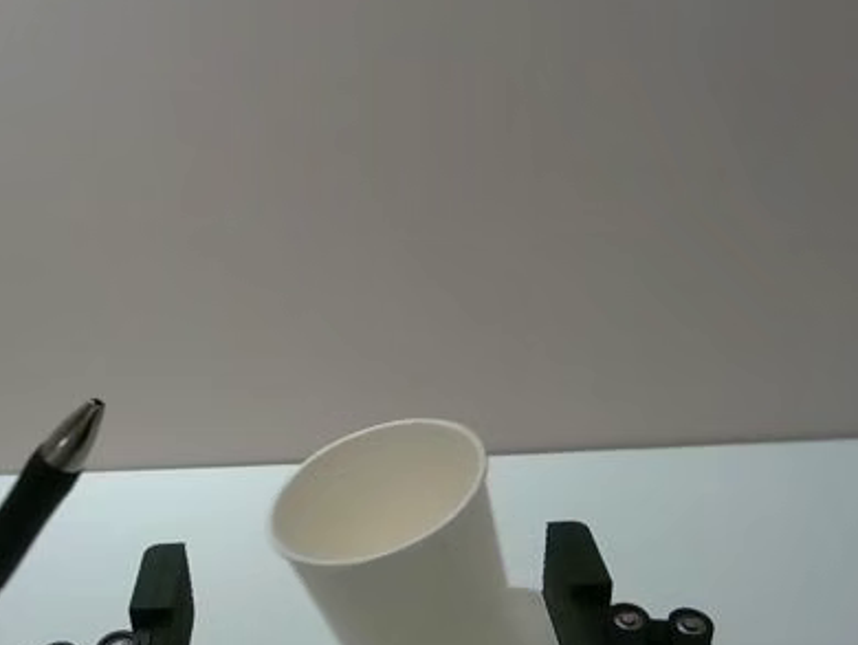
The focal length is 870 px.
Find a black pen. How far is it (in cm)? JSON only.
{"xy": [51, 472], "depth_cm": 19.2}
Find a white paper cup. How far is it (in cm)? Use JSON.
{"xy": [383, 520], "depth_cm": 37.5}
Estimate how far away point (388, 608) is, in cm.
30.4
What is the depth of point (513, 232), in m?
0.442
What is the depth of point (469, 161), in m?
0.432
